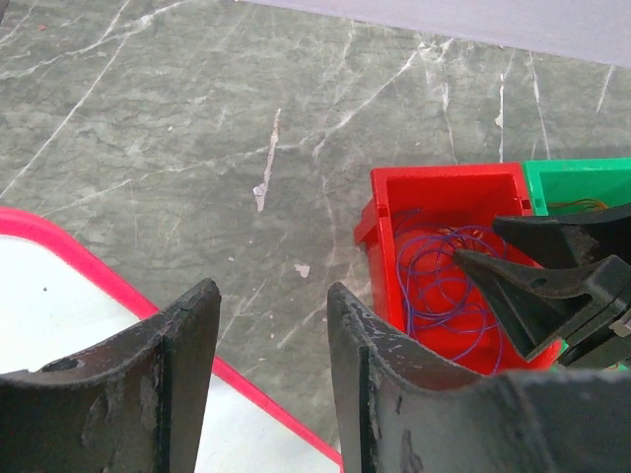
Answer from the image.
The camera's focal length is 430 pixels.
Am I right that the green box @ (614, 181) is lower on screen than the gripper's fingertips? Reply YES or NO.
NO.
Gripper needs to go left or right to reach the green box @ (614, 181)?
Easy: right.
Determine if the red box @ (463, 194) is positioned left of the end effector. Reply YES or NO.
NO
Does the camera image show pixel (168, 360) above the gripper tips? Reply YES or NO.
NO.
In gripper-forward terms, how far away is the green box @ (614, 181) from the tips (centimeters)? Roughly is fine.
Roughly 18 cm ahead of the tips.
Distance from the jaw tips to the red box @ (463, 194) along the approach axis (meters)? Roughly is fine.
0.17 m in the pointing direction.
